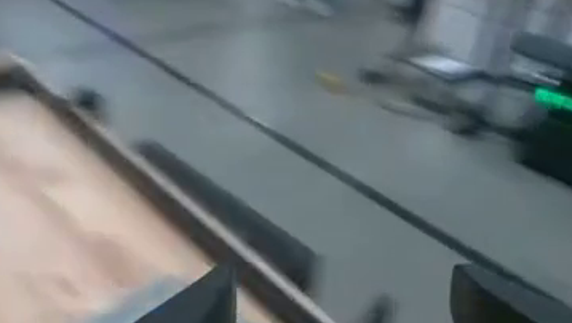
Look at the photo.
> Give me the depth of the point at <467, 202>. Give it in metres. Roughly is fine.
2.4
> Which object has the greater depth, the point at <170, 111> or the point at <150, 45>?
point at <150, 45>
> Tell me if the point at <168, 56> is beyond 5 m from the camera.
Nope
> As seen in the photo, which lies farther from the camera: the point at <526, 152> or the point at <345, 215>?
point at <526, 152>
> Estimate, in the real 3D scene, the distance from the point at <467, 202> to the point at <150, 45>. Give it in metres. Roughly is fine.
2.4
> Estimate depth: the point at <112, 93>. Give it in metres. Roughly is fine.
3.0
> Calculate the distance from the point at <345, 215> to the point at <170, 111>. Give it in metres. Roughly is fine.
1.2
